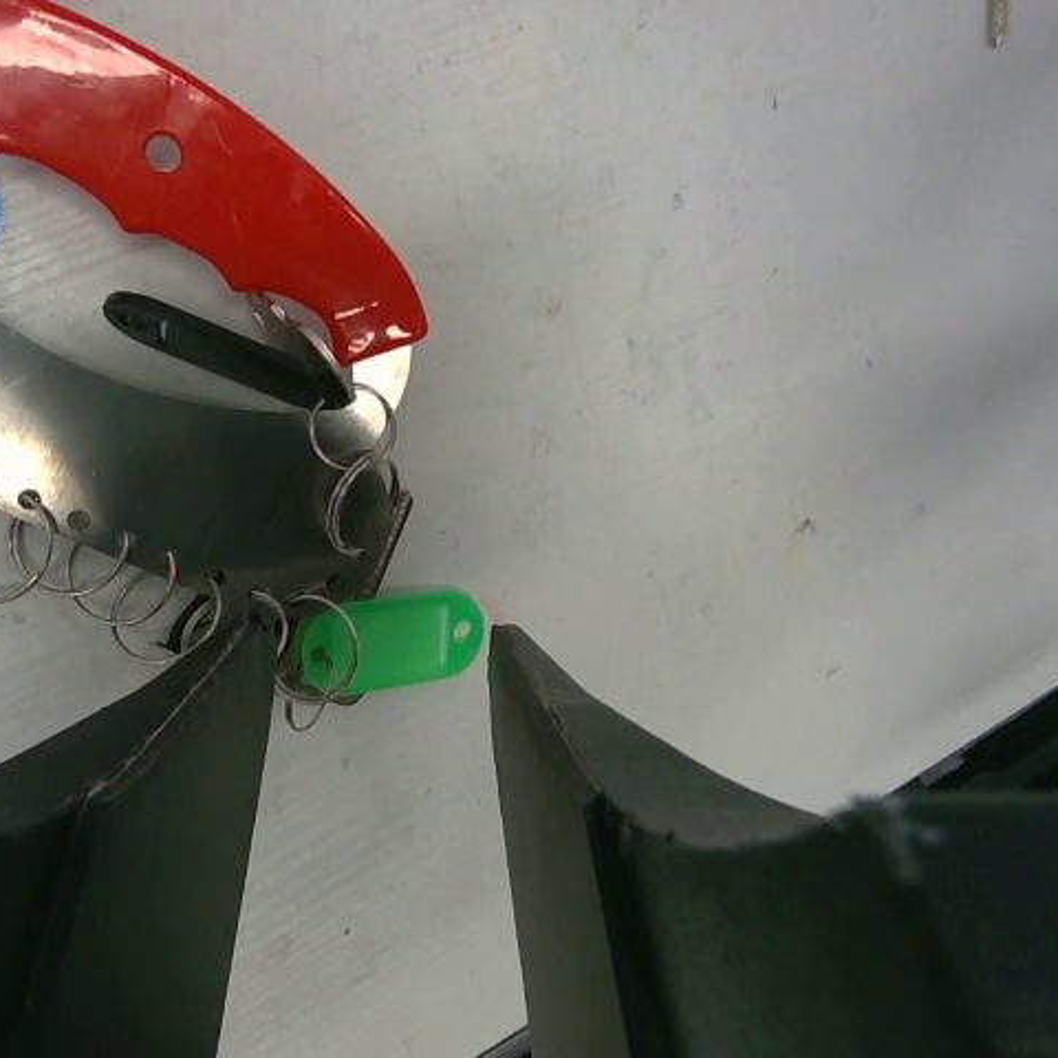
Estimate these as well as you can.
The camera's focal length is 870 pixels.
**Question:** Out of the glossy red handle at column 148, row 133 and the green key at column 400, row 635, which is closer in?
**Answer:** the glossy red handle

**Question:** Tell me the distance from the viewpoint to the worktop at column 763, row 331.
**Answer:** approximately 23.3 centimeters

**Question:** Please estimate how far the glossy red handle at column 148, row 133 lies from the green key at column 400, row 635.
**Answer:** approximately 11.7 centimeters

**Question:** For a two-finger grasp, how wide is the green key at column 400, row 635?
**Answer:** approximately 2.3 centimeters

